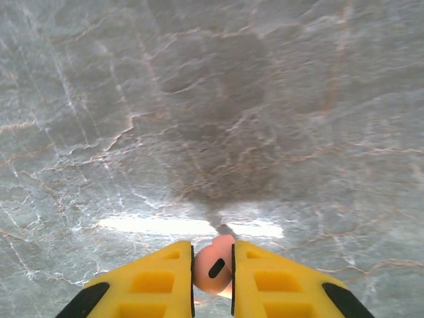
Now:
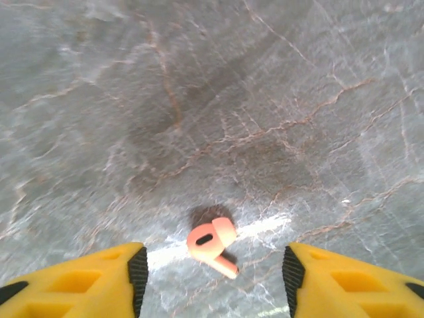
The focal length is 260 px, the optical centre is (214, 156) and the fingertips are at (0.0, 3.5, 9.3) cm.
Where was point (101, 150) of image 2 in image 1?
[235, 110]
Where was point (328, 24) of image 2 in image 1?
out of view
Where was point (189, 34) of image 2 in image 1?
[384, 22]
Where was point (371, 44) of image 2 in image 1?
out of view
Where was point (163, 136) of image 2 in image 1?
[304, 119]
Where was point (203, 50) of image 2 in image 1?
[388, 45]
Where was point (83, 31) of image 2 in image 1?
out of view
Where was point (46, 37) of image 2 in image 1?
out of view
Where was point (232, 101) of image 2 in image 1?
[389, 108]
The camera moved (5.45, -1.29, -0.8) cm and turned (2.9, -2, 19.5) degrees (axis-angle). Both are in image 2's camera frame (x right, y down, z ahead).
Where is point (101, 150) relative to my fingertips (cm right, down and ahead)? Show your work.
Match in image 1: (235, 110)
Lens distortion: small
Without the rotation = (235, 110) rotated by (-2.9, 2, -19.5) degrees = (230, 117)
Disparity in x = 230 - 101 = 129 px
Pixels from centre = 230 - 214 = 16 px
Depth = (focal length · move right - pixels from centre · move ahead) / disparity = (260 · 5.45 - 16 · (-0.8)) / 129 = (1417 - (-12.8)) / 129 = 1429.8 / 129 = 11.1 cm
Right of the camera = (x - centre x) · depth / focal length = (101 - 214) · 11.1 / 260 = -4.8 cm
Down from the camera = (y - centre y) · depth / focal length = (150 - 156) · 11.1 / 260 = -0.3 cm
Offset = (right, down, depth) - fingertips = (-4.8, -0.3, 11.1) - (0.0, 3.5, 9.3) = (-4.8, -3.8, 1.8) cm
Between the fingers? no
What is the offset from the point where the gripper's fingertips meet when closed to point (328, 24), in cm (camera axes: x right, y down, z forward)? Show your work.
Match in image 1: out of view, so can't triangulate
Depth by eye ≈ 10.0 cm
Right of the camera = (x - centre x) · depth / focal length = (328 - 214) · 10.0 / 260 = 4.4 cm
Down from the camera = (y - centre y) · depth / focal length = (24 - 156) · 10.0 / 260 = -5.1 cm
Offset = (right, down, depth) - fingertips = (4.4, -5.1, 10.0) - (0.0, 3.5, 9.3) = (4.4, -8.6, 0.7) cm
Between the fingers? no
